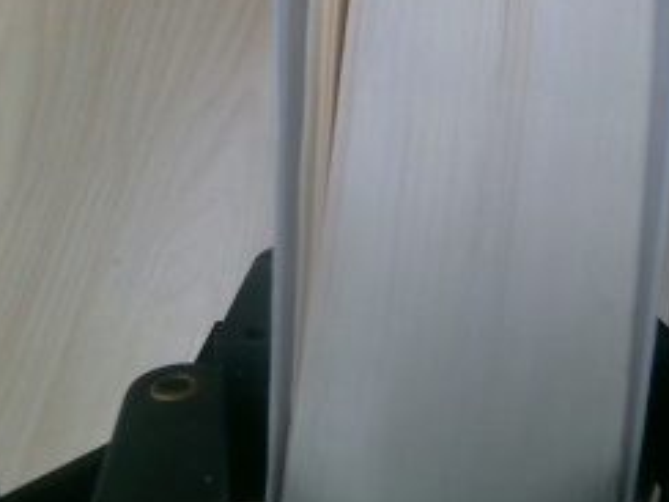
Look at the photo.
What's the camera depth reading for the spot at x=494, y=34? -> about 7.2cm
Could you figure out which of the spot at x=179, y=53 and the spot at x=420, y=171 is farther away? -> the spot at x=179, y=53
Given 4.1cm, is the page block at x=467, y=264 nearer the camera than that? Answer yes or no. -> no
Measure the page block at x=467, y=264 to the spot at x=420, y=171, straight line. -> about 1.3cm
Estimate the camera's range to the spot at x=588, y=171. -> about 7.0cm
